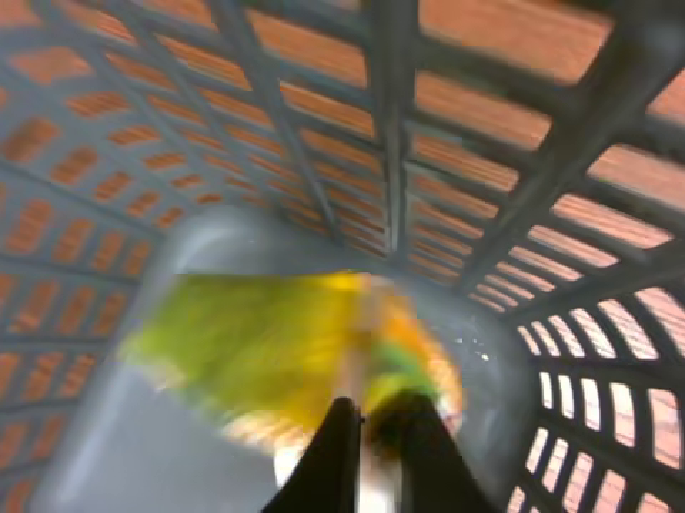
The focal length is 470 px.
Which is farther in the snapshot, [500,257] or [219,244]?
[219,244]

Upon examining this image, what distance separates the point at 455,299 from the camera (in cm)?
24.5

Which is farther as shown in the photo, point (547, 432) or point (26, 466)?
point (26, 466)

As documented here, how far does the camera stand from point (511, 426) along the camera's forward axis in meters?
0.236

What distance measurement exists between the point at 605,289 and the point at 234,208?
19.9 cm

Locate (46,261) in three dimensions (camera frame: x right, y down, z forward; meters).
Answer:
(-0.128, 0.002, 0.208)

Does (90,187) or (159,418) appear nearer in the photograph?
(90,187)

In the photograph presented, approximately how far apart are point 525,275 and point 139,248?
0.195 metres

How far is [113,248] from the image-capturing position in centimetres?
23.7

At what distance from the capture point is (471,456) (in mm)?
240

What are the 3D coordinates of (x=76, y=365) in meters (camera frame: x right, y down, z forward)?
(-0.139, 0.057, 0.250)

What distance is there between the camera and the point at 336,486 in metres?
0.063

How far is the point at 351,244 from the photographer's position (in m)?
0.245

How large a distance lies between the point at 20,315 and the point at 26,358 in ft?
0.081

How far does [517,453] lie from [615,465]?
3.33 inches

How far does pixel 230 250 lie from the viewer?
10.94 inches

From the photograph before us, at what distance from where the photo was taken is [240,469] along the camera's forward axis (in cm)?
26.0
